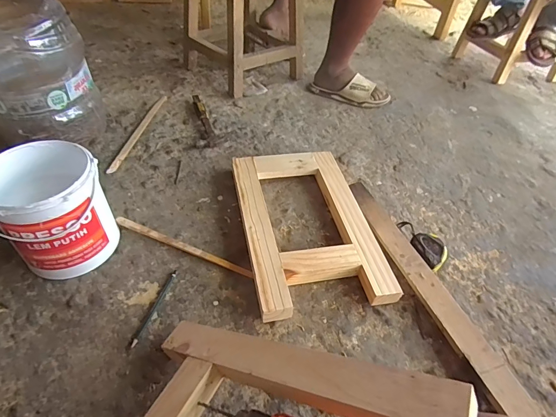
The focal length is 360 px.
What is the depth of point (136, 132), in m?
1.040
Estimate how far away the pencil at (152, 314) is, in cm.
65.4
